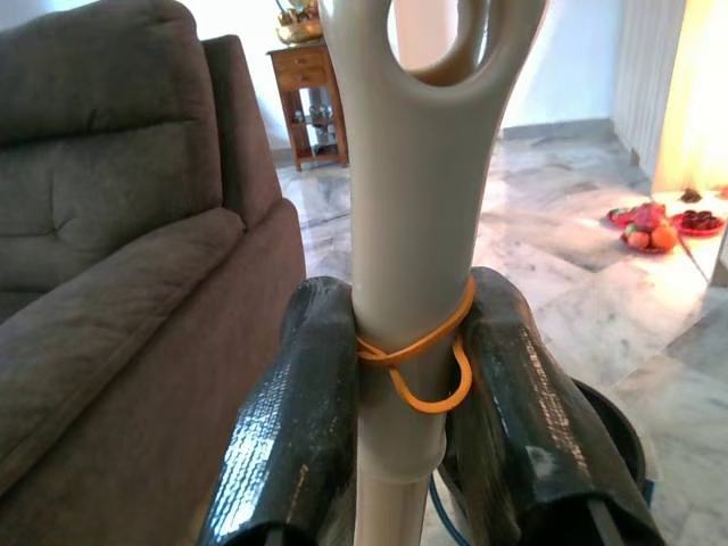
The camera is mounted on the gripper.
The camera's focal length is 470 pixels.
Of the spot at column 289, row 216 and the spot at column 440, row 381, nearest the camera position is the spot at column 440, row 381.
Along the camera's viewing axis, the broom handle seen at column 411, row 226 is 66 mm out.
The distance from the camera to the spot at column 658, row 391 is 1008 mm.
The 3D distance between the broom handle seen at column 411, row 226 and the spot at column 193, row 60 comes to 943 mm.
